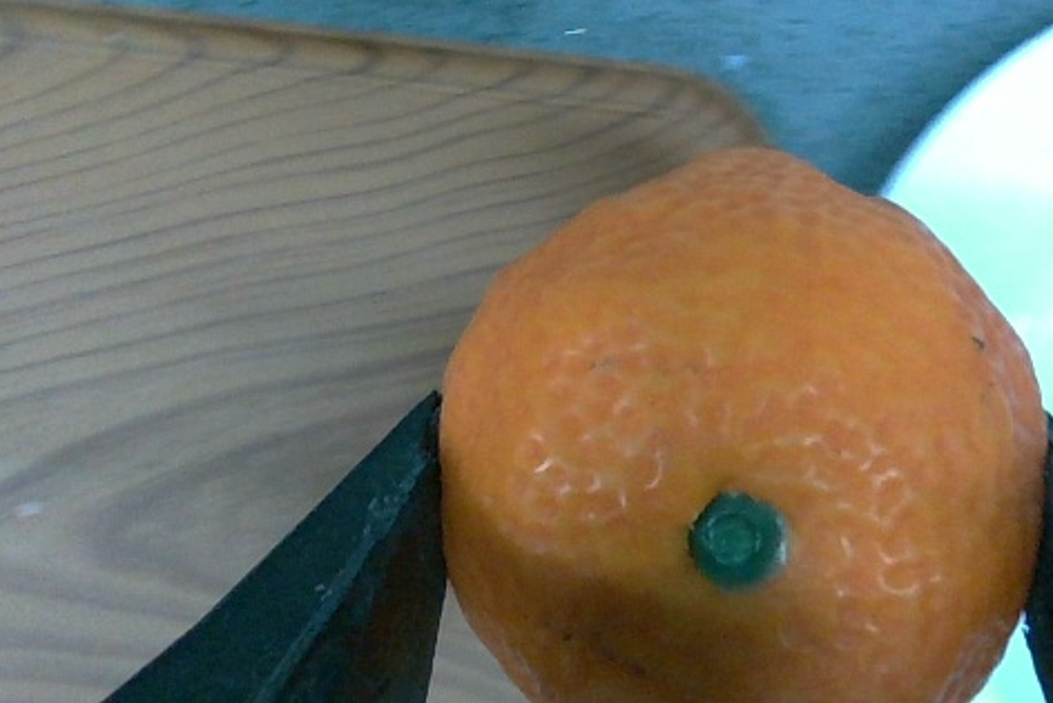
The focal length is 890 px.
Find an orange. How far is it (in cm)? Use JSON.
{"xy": [746, 425], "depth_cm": 7.7}
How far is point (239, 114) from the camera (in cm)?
19.2
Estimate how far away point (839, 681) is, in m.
0.078
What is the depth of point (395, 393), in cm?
18.9
